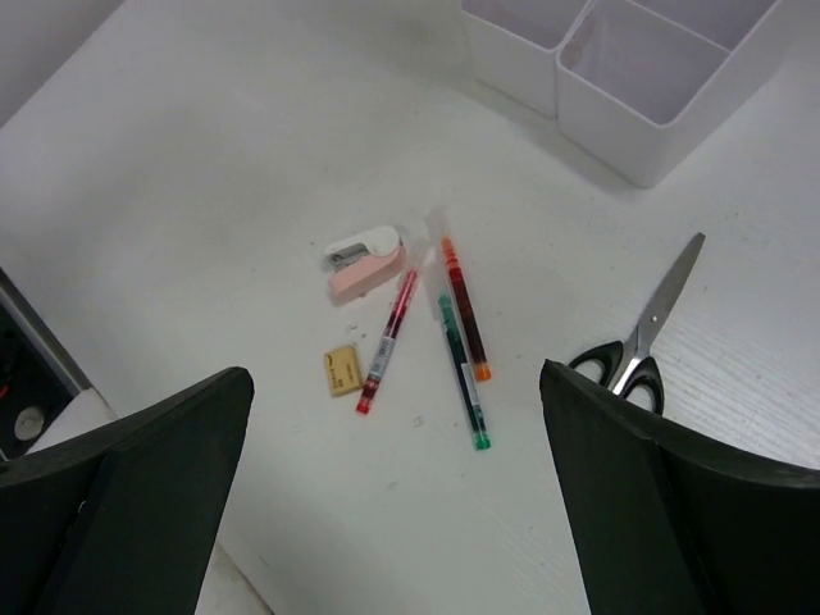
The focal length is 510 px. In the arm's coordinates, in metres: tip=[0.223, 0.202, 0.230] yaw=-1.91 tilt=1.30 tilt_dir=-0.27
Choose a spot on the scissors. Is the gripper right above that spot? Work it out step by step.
Scissors: pixel (628, 364)
Spot straight below the gripper: (486, 462)
Offset right in the picture ~ 0.097 m
Offset up in the picture ~ 0.056 m
Picture right, in the arm's axes = (cos(yaw), sin(yaw)) = (cos(-1.91), sin(-1.91)) = (-0.333, -0.943)
Picture up, in the arm's axes = (-sin(yaw), cos(yaw)) = (0.943, -0.333)
Move = offset right * picture right + offset up * picture up = 0.097 * (-0.333, -0.943) + 0.056 * (0.943, -0.333) = (0.021, -0.110) m
Target = tip + move = (0.223, 0.202) + (0.021, -0.110) = (0.244, 0.092) m
Distance to move = sqrt(0.021**2 + (-0.110)**2) = 0.112 m
Lined up (within 0.02 m)? 0.112 >= 0.02, so no
